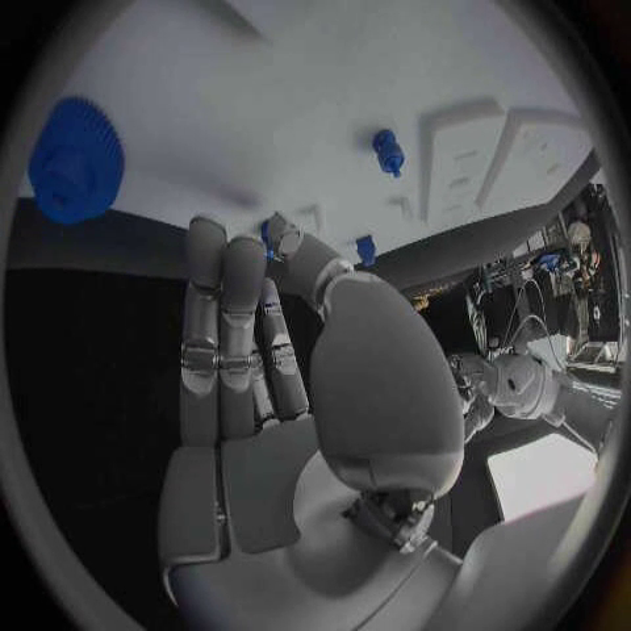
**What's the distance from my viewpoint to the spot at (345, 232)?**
approx. 17.0 cm

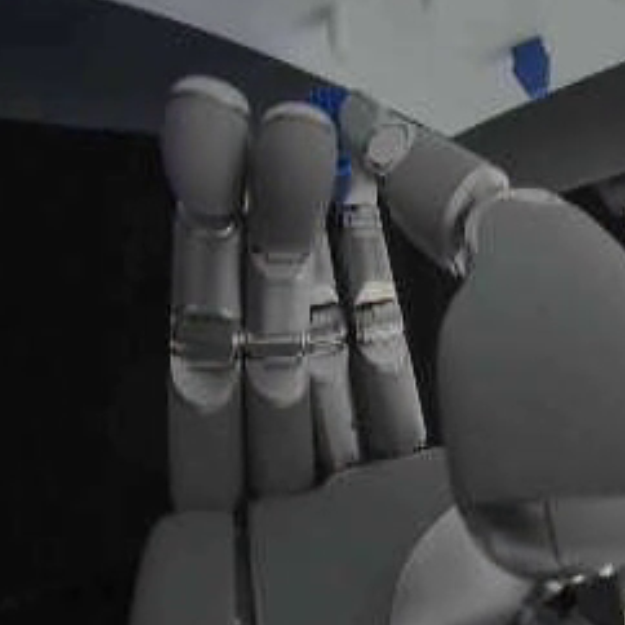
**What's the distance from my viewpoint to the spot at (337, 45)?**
approx. 11.7 cm

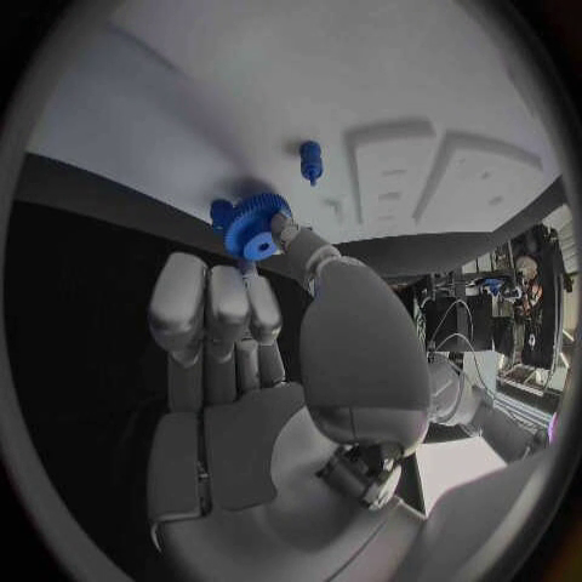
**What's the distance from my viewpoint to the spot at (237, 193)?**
approx. 13.0 cm

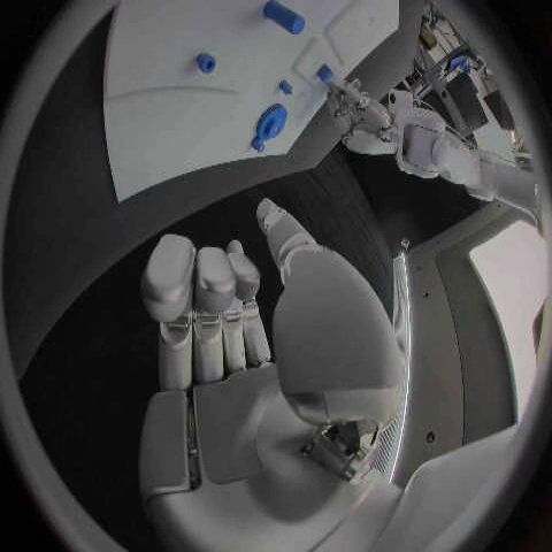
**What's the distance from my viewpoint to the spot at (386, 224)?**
approx. 232.7 cm

